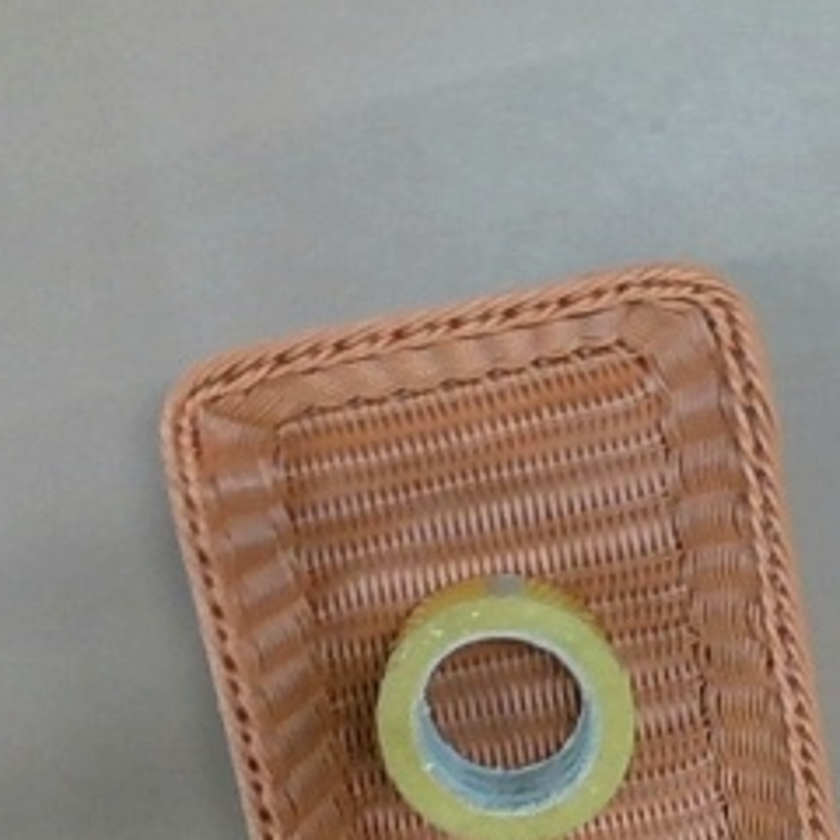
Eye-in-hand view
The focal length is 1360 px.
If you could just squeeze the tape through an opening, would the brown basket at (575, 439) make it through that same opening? No.
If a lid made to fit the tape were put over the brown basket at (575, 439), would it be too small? Yes.
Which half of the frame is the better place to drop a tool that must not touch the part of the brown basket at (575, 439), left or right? Left.
